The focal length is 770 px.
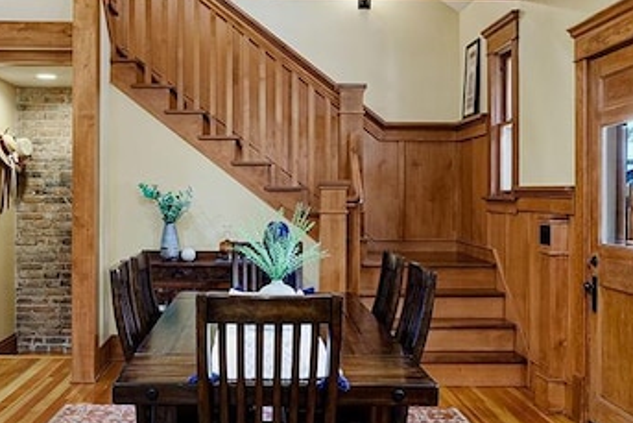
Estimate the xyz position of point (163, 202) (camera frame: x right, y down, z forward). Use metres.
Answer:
(-1.16, -0.07, 5.79)

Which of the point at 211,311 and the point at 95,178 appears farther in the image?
the point at 95,178

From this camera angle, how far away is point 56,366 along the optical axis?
220 inches

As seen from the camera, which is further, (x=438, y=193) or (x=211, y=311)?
(x=438, y=193)

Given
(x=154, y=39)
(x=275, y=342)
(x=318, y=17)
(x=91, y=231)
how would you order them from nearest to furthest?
(x=275, y=342) → (x=91, y=231) → (x=154, y=39) → (x=318, y=17)

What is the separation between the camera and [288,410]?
7.49 ft

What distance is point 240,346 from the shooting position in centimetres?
214

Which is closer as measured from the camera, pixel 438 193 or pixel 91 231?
pixel 91 231

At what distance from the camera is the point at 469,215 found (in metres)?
7.09

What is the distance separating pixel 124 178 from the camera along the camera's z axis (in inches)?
237

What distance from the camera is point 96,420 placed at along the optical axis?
429cm

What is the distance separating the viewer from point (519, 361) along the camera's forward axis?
525cm

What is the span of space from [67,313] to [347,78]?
11.8ft

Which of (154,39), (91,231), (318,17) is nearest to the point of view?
(91,231)

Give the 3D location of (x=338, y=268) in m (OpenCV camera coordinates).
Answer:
(0.15, 0.39, 5.31)

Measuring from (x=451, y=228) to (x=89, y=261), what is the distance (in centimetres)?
347

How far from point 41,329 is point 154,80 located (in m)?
2.96

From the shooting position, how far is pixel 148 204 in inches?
236

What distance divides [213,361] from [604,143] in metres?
2.78

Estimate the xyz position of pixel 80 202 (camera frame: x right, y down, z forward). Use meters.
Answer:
(-1.59, -0.06, 5.10)

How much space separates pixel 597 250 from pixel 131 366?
284 centimetres

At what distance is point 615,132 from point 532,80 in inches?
47.2

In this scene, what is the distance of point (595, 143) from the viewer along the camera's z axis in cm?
436
